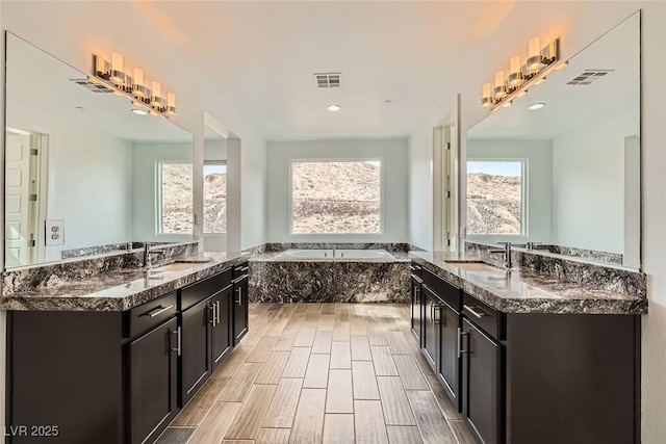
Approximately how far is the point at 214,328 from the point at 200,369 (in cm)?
31

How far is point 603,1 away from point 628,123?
0.58 m

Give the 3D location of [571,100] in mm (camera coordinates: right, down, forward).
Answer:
(1265, -645, 2002)

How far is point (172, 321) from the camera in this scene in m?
1.98

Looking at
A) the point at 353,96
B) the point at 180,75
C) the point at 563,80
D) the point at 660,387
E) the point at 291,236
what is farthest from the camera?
the point at 291,236

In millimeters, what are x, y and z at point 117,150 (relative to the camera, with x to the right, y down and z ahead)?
(-1390, -462, 2434)

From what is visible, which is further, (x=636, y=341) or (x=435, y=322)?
(x=435, y=322)

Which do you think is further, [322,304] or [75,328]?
[322,304]

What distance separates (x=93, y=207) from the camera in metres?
2.18

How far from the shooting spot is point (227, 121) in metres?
4.32

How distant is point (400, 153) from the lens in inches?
251

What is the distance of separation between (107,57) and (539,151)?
267cm

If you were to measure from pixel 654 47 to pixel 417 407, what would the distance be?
209 centimetres

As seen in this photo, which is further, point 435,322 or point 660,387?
point 435,322

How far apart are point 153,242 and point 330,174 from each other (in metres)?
4.06

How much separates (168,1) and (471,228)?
2828 mm

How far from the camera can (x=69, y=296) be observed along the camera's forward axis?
1.54 metres

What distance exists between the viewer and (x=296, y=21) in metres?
2.62

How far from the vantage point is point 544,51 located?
2121 millimetres

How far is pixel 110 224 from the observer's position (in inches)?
92.0

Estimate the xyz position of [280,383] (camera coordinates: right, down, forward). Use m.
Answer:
(-0.37, 1.12, 2.63)

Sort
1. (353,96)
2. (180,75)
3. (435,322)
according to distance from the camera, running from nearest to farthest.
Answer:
1. (435,322)
2. (180,75)
3. (353,96)

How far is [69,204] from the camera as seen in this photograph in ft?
6.48
